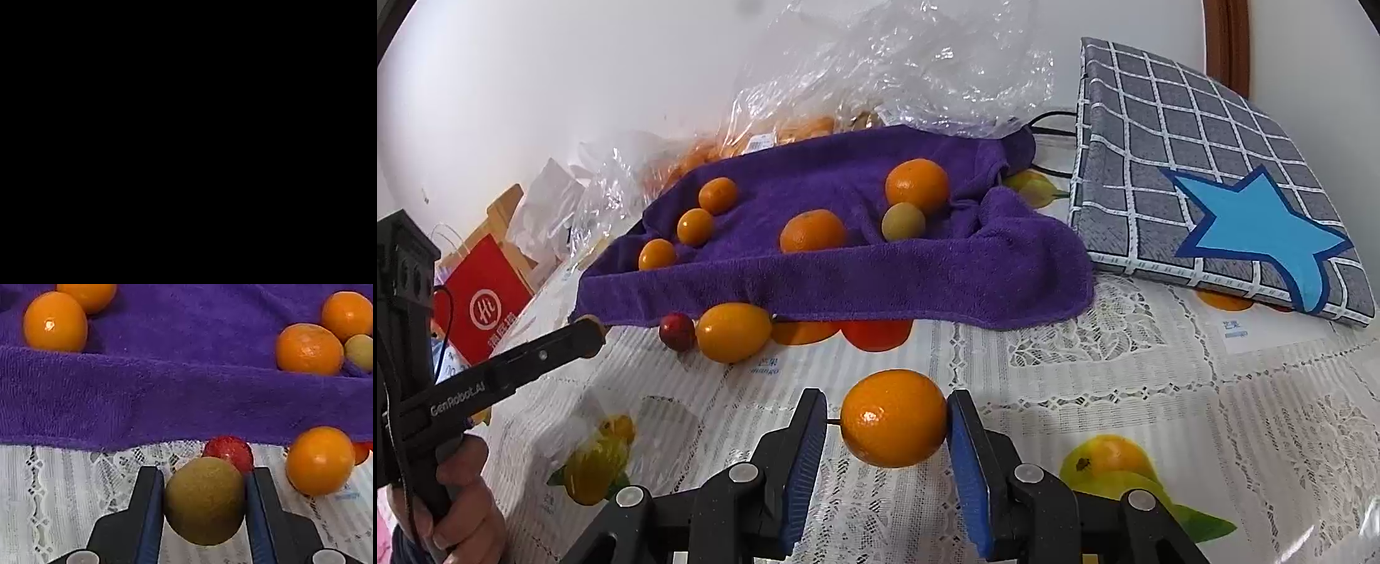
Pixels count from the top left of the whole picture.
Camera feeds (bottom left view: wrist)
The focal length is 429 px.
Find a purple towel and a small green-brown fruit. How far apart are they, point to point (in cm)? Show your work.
Purple towel: pixel (182, 368), depth ≈ 17.7 cm
Small green-brown fruit: pixel (205, 501), depth ≈ 11.3 cm
Offset in the image plane ≈ 3.7 cm
Depth offset = 17.7 − 11.3 = 6.4 cm
Total distance = √(offset in the image plane² + depth offset²) = √(3.7² + 6.4²) = 7.4 cm
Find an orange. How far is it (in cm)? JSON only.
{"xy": [320, 459], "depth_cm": 18.3}
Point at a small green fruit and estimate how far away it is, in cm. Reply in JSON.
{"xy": [361, 351], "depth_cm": 28.1}
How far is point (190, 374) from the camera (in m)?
0.18
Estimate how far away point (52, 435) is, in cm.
16.8
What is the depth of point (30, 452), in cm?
16.4
